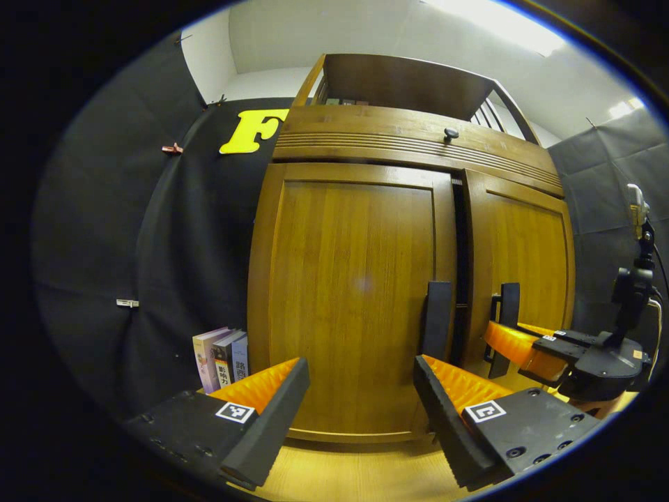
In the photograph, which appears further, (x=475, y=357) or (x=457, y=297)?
(x=457, y=297)

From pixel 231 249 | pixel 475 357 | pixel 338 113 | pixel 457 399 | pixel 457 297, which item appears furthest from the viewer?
pixel 231 249

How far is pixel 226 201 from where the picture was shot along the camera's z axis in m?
0.743

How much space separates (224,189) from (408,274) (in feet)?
2.508

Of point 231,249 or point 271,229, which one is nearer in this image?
point 271,229

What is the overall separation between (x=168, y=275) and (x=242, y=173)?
0.525m

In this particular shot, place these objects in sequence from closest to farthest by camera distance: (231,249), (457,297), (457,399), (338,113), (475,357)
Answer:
(457,399) → (475,357) → (457,297) → (338,113) → (231,249)

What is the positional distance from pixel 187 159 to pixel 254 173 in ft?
1.235

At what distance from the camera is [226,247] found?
2.356ft

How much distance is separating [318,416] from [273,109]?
4.137 feet

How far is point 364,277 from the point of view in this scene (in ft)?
0.909

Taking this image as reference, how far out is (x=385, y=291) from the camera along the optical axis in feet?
0.895

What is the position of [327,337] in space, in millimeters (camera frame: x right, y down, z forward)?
(-11, 125, 267)

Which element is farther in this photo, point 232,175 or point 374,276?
point 232,175

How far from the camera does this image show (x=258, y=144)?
793 mm

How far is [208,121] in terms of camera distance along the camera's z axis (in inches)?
31.87

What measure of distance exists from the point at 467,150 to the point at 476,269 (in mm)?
237

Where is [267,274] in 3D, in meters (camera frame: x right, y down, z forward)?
(-0.086, 0.033, 0.273)

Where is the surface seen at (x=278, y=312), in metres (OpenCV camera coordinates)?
(-0.074, 0.088, 0.271)

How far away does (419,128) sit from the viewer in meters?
0.310

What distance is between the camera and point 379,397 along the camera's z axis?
24.9cm

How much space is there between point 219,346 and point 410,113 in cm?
62.9

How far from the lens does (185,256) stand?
0.698 metres
